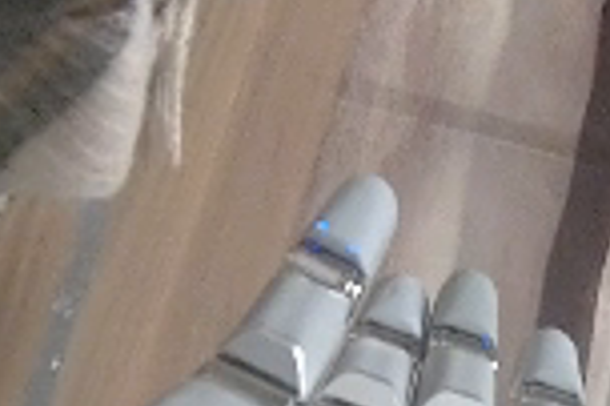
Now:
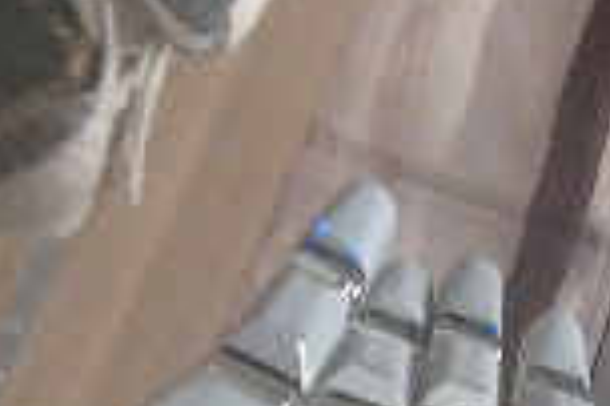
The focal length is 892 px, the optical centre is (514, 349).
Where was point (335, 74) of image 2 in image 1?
[363, 19]
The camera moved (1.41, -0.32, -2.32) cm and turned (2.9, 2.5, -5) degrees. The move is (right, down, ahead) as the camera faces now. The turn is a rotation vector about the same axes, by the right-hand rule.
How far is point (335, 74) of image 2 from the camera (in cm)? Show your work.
Match in image 1: (363, 19)
Lens distortion: small, but non-square pixels can throw off triangulation
Estimated depth: about 55.9 cm
